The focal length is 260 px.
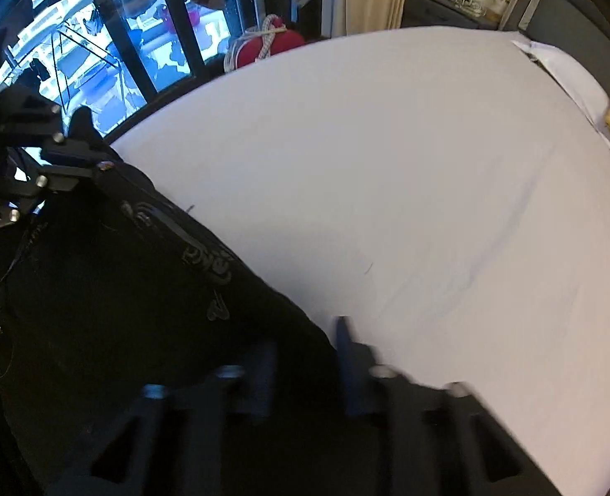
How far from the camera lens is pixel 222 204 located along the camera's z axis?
0.205m

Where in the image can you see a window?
(96, 52)

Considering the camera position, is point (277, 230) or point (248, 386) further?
point (277, 230)

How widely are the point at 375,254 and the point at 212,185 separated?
0.149 metres

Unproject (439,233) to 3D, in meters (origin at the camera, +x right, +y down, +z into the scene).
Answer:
(0.112, -0.013, 0.193)

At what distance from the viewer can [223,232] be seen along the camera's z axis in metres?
0.195

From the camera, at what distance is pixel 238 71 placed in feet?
0.921

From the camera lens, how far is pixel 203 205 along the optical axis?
205 mm

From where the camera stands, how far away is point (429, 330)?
6.55 inches

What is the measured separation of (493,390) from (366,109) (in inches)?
11.74

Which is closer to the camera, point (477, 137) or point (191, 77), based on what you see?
point (477, 137)

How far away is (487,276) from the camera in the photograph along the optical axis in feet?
0.588

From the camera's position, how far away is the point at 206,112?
0.249m

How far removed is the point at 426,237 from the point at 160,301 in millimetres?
211

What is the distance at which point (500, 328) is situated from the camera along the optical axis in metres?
0.163

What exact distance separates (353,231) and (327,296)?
0.179 feet

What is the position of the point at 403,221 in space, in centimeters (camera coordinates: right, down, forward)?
(7.9, -2.1, 19.7)

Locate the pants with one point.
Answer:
(117,301)
